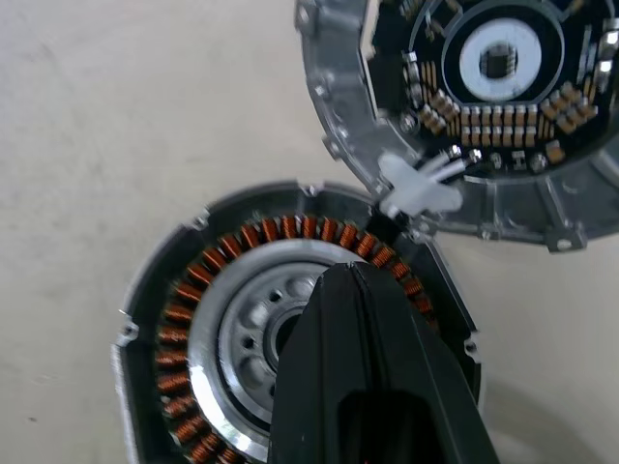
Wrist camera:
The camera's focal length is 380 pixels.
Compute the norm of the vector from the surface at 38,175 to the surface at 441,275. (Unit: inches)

5.8 in

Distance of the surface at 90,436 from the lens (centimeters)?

10.9 cm

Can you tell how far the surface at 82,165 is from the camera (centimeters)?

14.3 cm

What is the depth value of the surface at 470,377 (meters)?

0.096 m

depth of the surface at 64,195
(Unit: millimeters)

138 mm

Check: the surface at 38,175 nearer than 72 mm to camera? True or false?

false

